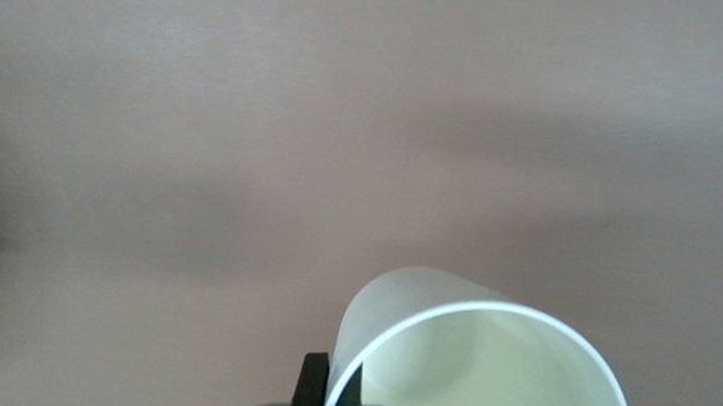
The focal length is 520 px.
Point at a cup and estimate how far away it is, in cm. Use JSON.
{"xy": [449, 353], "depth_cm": 23.0}
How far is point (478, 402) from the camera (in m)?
0.210
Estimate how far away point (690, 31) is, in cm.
31.7
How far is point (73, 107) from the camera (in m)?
0.337
